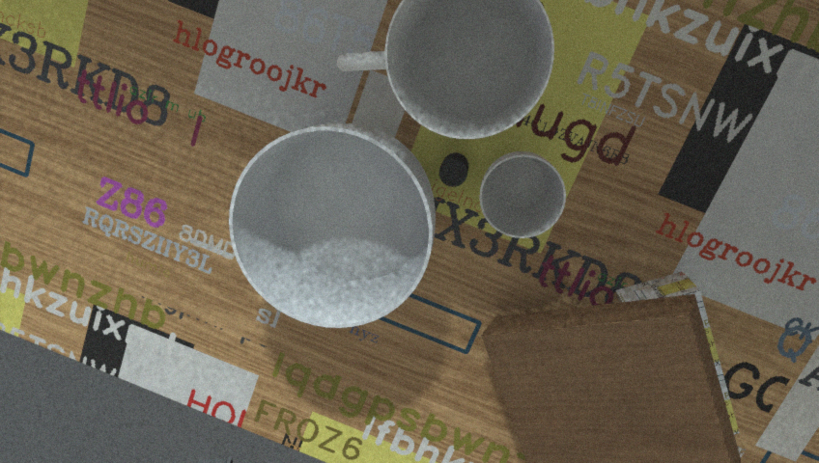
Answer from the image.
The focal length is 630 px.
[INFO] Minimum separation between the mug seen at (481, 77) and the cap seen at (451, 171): 2.3cm
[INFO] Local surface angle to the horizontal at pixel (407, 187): 0 degrees
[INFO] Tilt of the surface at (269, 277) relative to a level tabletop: 88 degrees
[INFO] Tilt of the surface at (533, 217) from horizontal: 80 degrees
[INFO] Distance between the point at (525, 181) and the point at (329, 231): 15.0cm
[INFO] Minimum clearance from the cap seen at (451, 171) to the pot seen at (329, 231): 0.8cm
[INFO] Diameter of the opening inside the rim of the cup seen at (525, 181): 5.1cm
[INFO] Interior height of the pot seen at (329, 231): 7.3cm
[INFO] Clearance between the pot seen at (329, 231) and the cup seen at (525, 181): 3.0cm
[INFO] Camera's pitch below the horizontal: 74 degrees
